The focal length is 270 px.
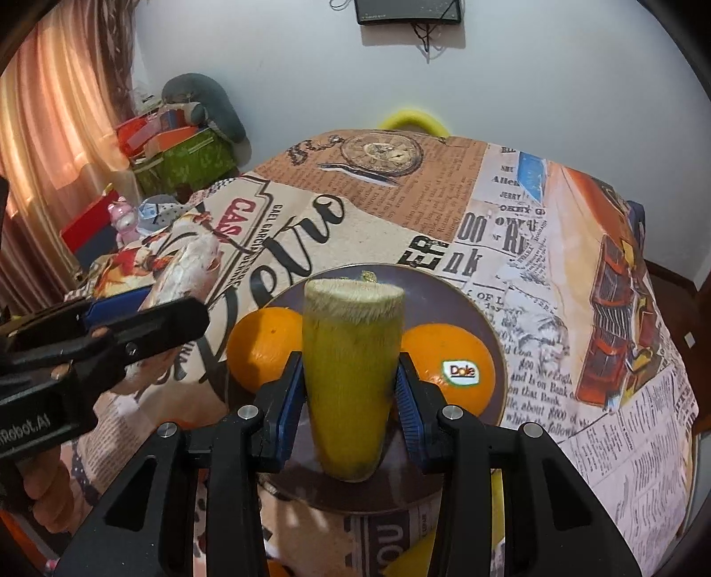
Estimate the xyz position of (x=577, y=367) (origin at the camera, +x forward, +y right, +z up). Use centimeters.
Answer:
(15.2, 17.9, -5.7)

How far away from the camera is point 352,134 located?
0.42 m

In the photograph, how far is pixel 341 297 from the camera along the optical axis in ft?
0.30

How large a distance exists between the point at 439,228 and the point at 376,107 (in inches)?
38.73

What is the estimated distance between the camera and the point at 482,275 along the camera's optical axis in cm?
23.9

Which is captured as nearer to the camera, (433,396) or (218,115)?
(433,396)

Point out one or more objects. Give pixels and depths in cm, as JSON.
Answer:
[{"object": "oranges", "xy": [449, 368], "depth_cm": 12.2}, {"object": "cut yellow stalk", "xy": [350, 372], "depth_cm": 9.6}, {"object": "plate", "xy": [443, 302], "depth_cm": 20.4}]

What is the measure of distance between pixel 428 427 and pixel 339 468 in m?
0.07

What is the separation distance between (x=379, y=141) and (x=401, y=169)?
0.09 meters

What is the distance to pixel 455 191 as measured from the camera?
34.9 cm

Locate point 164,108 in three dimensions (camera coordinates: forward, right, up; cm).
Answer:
(101.2, -102.1, 103.6)

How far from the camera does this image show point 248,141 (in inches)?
50.62

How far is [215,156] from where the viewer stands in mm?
1220

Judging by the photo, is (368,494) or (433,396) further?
(368,494)

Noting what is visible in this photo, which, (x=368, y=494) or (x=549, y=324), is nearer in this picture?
(x=368, y=494)

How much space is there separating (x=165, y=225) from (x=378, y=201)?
515 millimetres

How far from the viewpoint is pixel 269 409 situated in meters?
0.08

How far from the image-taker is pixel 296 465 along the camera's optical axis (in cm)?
14.1
